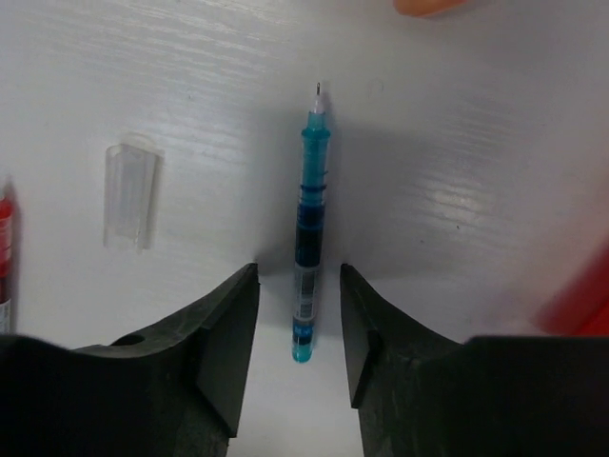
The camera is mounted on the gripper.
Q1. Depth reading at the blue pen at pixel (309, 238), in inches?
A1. 5.3 inches

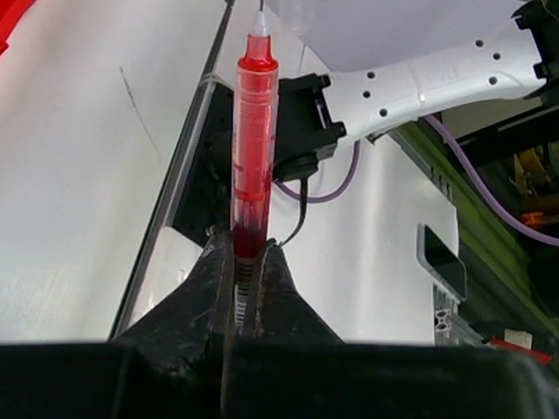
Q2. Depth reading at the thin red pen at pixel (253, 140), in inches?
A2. 5.0 inches

